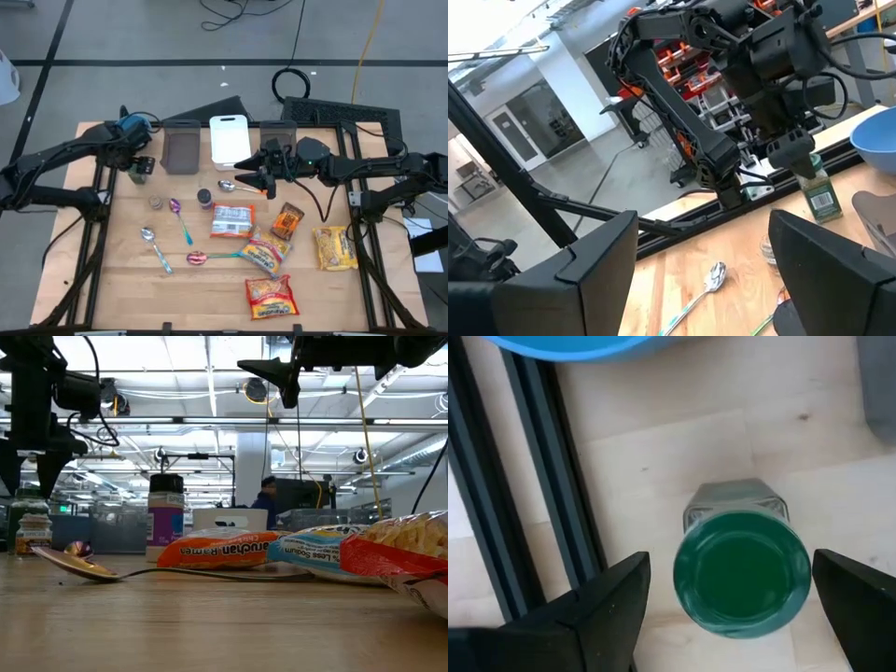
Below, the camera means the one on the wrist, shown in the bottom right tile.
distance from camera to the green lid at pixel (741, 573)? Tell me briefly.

I'd estimate 8.9 centimeters.

